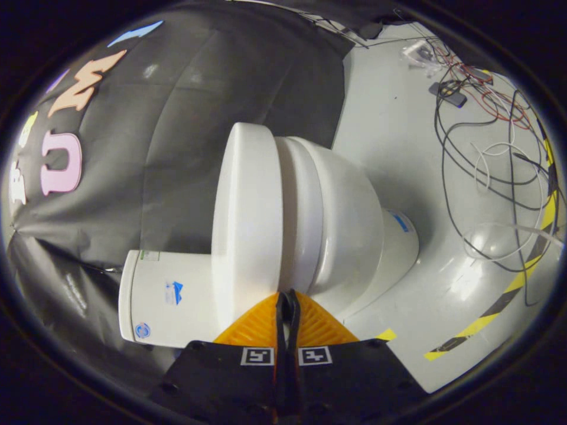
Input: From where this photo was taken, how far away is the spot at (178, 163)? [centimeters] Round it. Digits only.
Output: 57
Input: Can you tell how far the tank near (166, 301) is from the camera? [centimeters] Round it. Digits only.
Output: 37
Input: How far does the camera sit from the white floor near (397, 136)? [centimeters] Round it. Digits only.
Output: 47
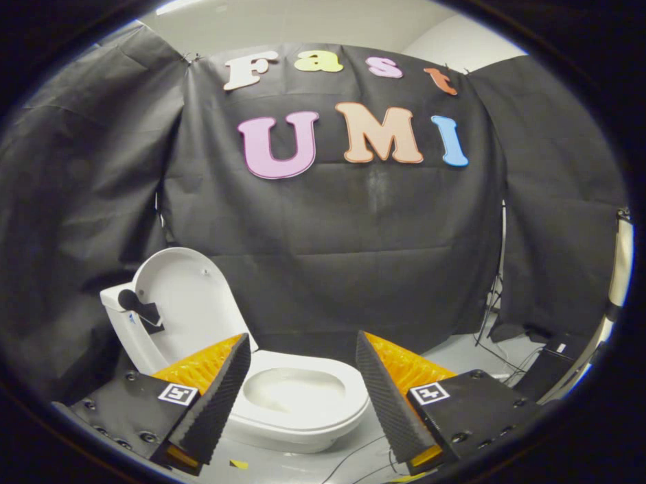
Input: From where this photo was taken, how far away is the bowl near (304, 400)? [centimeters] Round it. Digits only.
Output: 45
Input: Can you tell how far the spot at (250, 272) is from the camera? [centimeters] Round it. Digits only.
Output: 80
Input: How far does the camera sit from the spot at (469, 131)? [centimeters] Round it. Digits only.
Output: 80
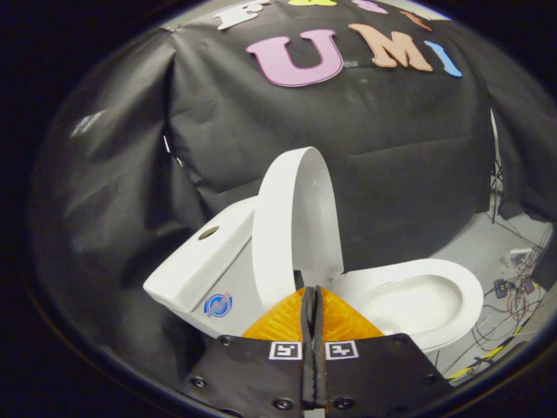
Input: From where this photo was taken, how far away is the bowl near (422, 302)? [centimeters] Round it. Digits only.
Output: 34
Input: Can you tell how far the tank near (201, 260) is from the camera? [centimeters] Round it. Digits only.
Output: 24
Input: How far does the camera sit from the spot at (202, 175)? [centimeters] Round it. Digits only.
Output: 60
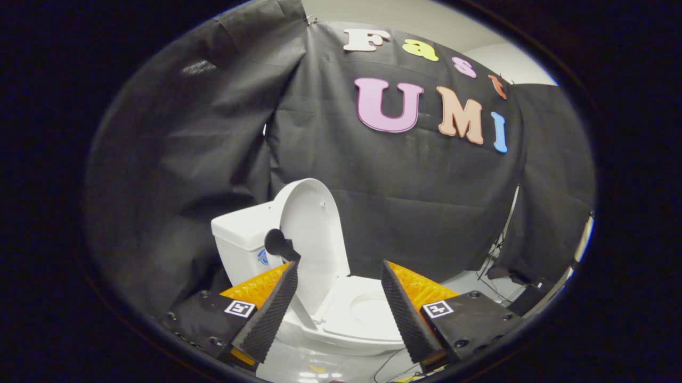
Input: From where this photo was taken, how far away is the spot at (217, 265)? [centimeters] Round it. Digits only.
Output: 39
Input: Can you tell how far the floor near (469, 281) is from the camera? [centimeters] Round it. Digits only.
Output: 90
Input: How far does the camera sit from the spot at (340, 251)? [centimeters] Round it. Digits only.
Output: 56
